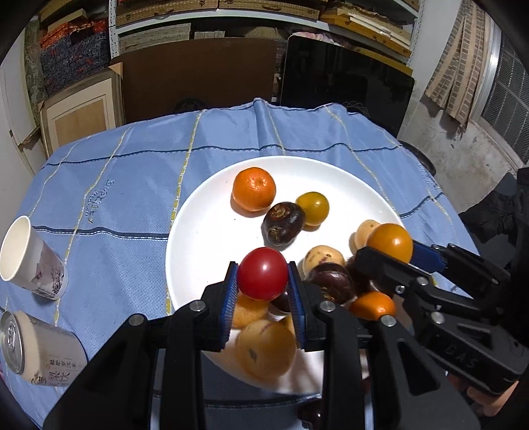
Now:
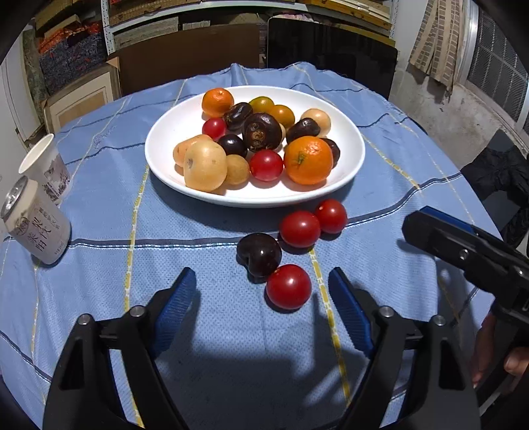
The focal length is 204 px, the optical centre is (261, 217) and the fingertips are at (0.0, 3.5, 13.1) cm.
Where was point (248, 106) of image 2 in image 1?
[301, 213]
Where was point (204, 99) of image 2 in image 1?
[237, 183]
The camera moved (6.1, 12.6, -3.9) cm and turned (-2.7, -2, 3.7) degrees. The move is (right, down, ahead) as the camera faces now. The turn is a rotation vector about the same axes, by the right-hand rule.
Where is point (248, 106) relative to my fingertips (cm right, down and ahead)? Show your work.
Same point in image 1: (301, 213)
Lens distortion: too large to triangulate
Estimated depth ≈ 23.0 cm
Right of the camera ≈ -1.6 cm
Down from the camera ≈ -14.2 cm
From the fingertips = (right, down, depth) − fingertips = (-1.6, -14.2, 23.0) − (0.0, 3.5, 13.1) = (-1.6, -17.7, 9.9) cm
Between the fingers? no
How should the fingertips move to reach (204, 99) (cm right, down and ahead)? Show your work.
Same point in image 1: (237, 183)
Lens distortion: too large to triangulate
Estimated depth ≈ 24.3 cm
Right of the camera ≈ -8.0 cm
Down from the camera ≈ -16.7 cm
From the fingertips = (right, down, depth) − fingertips = (-8.0, -16.7, 24.3) − (0.0, 3.5, 13.1) = (-8.0, -20.2, 11.2) cm
Between the fingers? no
